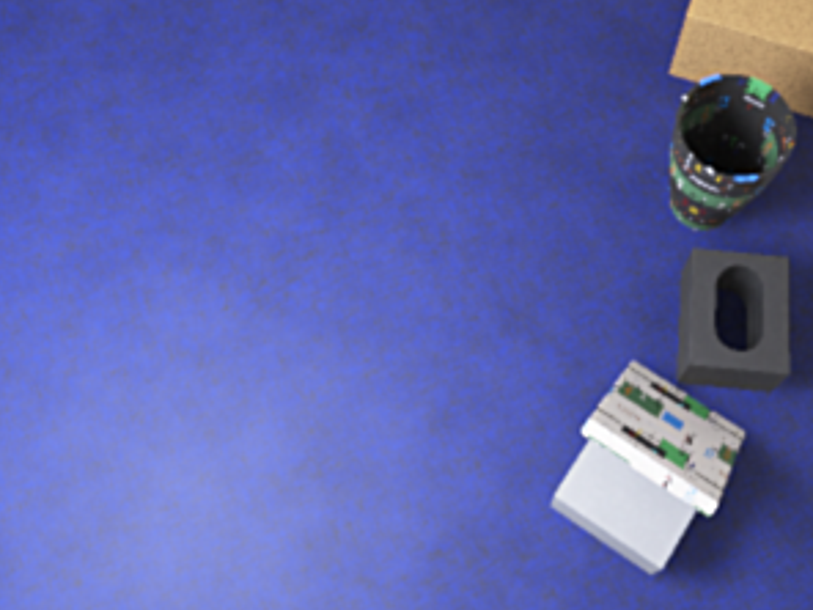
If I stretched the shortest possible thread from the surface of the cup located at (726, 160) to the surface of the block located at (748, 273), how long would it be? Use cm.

2.8

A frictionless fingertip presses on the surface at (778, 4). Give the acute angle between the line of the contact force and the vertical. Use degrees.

0

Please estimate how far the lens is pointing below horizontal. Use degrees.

72

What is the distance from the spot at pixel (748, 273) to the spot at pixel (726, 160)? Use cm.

10.0

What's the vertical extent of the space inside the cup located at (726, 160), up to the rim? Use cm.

12.4

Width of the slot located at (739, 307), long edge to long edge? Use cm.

3.5

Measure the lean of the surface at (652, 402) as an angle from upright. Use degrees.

41

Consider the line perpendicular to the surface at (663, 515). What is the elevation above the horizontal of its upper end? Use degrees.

90

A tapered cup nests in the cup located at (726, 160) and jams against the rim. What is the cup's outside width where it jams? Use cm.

7.6

